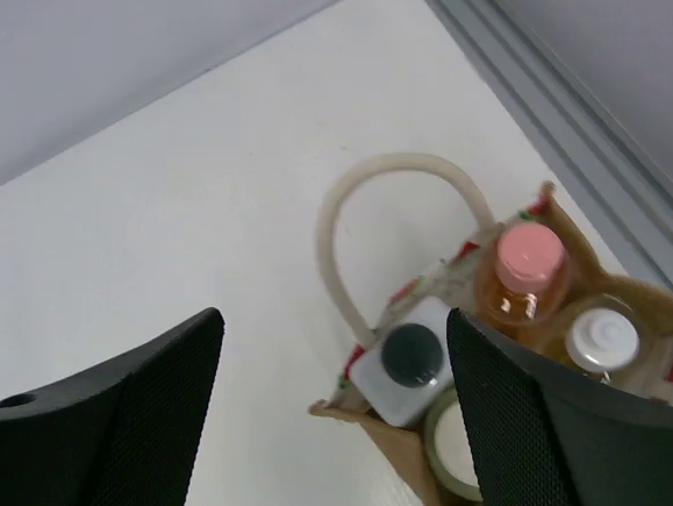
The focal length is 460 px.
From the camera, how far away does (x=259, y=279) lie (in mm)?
494

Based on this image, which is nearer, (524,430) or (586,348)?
(524,430)

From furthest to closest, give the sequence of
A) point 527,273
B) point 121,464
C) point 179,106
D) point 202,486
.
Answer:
1. point 179,106
2. point 202,486
3. point 527,273
4. point 121,464

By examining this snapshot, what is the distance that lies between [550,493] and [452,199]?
1.364ft

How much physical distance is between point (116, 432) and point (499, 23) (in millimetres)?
626

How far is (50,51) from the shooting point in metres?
0.555

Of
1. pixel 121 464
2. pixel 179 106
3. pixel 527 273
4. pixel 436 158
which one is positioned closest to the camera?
pixel 121 464

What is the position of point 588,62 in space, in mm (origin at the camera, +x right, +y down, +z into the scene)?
(275, -208, 493)

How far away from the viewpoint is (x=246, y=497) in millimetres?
416

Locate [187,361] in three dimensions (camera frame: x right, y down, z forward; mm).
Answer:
(-39, 28, 117)

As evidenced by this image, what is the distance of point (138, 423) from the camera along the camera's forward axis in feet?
0.295

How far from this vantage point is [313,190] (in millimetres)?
518

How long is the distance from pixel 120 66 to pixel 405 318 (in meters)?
0.545

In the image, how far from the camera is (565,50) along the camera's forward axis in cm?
51.8

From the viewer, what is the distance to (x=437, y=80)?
1.742 feet

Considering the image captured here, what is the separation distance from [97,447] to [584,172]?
19.62 inches

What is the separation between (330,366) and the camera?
44.0 cm

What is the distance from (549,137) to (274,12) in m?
0.398

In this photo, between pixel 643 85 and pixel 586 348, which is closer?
pixel 586 348

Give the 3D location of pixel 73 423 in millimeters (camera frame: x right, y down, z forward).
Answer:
(-41, 26, 69)

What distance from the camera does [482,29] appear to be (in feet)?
1.843

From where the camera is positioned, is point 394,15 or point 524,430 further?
point 394,15

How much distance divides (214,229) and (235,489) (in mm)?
277
